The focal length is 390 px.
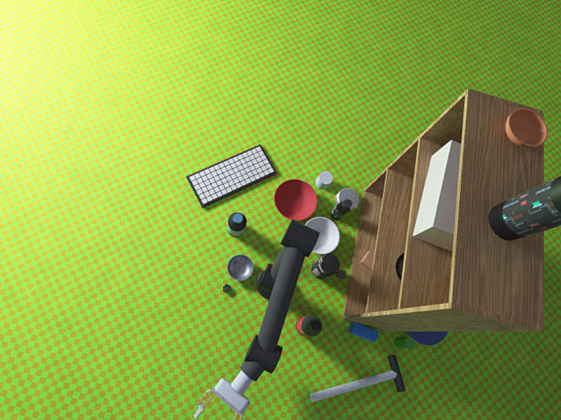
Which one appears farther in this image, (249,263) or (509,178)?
(249,263)

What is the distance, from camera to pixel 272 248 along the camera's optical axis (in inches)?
52.99

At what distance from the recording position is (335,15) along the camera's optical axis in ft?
5.582

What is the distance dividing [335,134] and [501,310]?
0.961 m

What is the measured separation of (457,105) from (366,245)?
0.625m

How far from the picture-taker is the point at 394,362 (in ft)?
4.156

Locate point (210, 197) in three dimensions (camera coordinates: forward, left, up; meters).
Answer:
(1.348, 0.246, 0.043)

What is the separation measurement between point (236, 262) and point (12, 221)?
0.730 m

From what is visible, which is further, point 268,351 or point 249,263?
point 249,263

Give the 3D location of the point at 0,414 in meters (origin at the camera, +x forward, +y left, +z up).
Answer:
(1.085, 0.787, -0.575)

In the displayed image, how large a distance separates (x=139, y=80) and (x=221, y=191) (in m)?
0.545

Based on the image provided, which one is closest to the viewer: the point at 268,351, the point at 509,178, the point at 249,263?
the point at 509,178

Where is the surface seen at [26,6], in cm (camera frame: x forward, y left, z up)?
(148.2, 97.4, 78.2)

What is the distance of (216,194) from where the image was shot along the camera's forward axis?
1359 millimetres

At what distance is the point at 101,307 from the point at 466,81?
1.708 metres

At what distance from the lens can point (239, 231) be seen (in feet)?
4.148

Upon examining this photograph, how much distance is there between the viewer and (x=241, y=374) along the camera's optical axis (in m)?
1.087

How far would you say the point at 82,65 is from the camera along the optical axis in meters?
1.444

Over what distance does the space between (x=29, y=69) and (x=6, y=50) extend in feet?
0.383

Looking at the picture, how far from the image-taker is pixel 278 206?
136.8cm

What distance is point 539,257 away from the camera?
0.756 metres

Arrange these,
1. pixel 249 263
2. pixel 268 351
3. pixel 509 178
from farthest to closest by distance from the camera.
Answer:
pixel 249 263 → pixel 268 351 → pixel 509 178
